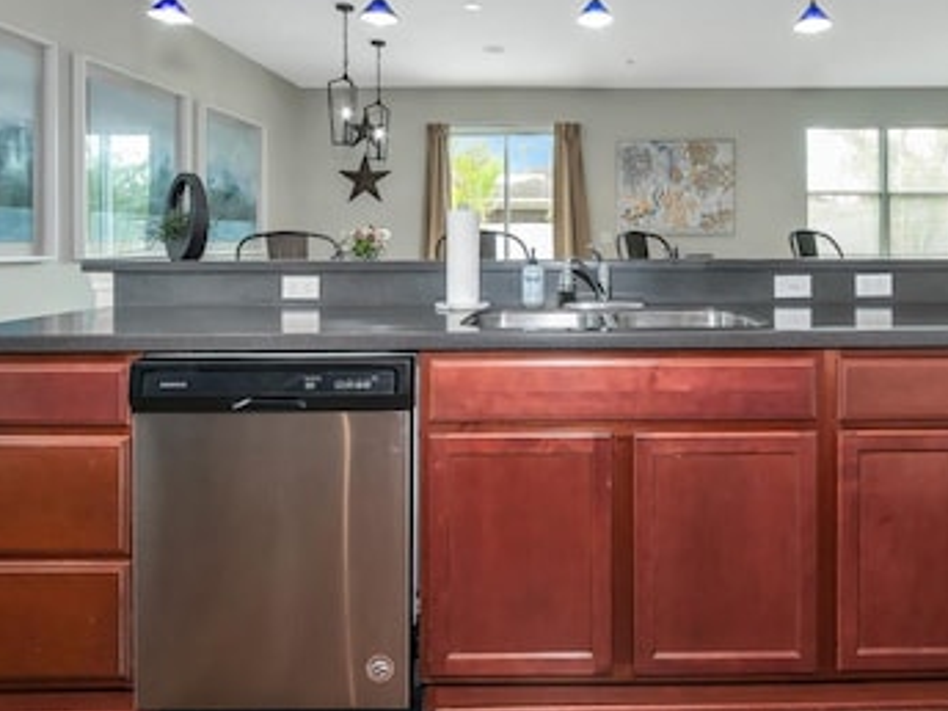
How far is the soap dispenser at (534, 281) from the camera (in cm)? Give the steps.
Edge pixels: (532, 253), (533, 308)
True span ≈ 17.4 cm
Span in pixels = sqrt((533 - 532)^2 + (308 - 253)^2) = 55 px
Focal length ≈ 760 px
Distance = focal length * true span / span in pixels = 760 * 17.4 / 55 = 240.4 cm
